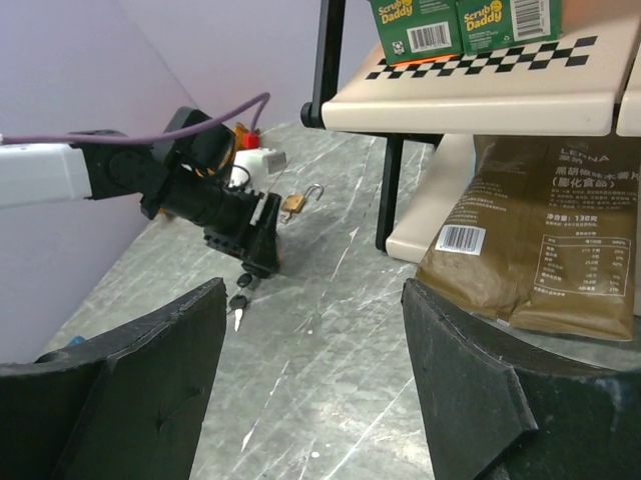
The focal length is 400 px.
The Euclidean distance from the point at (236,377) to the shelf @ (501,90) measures 43 centimeters.
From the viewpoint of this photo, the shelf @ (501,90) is 28 centimeters away.
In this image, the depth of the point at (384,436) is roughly 38 centimeters.
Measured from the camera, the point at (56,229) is 73 centimeters away.
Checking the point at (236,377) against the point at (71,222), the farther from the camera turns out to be the point at (71,222).
